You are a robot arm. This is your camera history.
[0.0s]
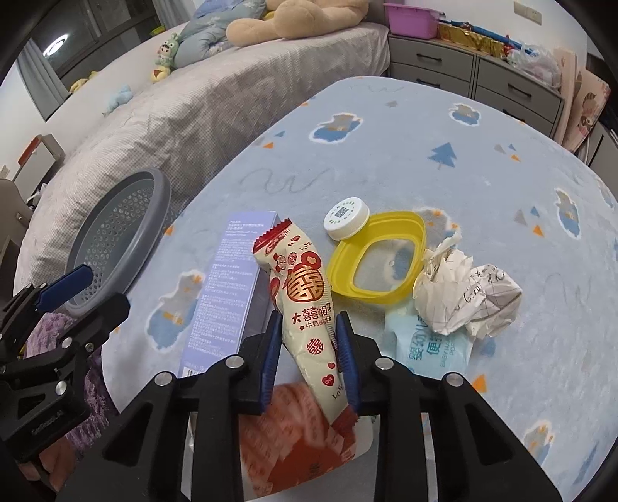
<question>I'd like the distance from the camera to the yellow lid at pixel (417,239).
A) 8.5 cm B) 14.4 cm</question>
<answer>B) 14.4 cm</answer>
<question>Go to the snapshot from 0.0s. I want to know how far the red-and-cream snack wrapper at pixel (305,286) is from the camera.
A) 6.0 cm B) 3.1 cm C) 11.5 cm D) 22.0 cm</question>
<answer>C) 11.5 cm</answer>
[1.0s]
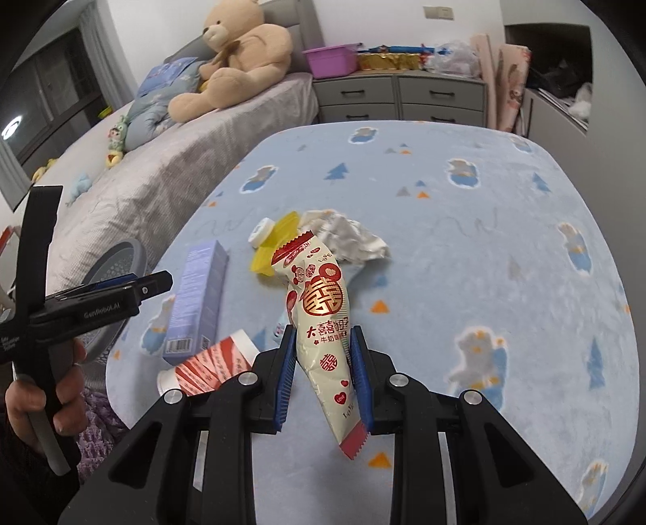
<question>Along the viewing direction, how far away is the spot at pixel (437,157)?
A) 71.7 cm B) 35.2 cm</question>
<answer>B) 35.2 cm</answer>
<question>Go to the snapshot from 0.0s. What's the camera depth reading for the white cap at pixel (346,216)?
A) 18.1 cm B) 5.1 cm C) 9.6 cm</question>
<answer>A) 18.1 cm</answer>
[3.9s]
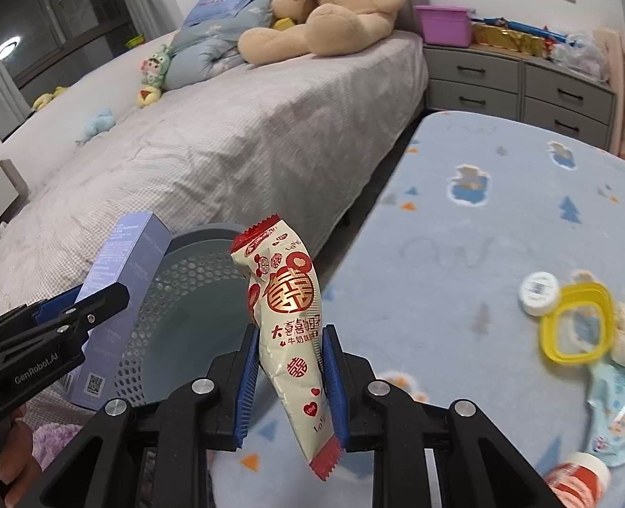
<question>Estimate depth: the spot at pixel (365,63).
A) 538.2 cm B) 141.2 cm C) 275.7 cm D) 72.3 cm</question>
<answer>D) 72.3 cm</answer>
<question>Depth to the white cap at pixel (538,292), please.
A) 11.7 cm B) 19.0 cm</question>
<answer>B) 19.0 cm</answer>
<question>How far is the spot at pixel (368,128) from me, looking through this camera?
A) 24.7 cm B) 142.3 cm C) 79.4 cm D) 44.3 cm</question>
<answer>C) 79.4 cm</answer>
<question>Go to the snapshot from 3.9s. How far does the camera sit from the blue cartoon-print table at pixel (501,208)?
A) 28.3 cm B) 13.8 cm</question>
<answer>A) 28.3 cm</answer>
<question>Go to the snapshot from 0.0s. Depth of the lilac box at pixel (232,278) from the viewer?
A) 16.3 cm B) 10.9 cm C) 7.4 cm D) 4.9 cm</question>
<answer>A) 16.3 cm</answer>
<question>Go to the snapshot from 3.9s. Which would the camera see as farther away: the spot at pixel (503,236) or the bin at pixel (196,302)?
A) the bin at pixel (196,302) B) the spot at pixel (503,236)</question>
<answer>A) the bin at pixel (196,302)</answer>
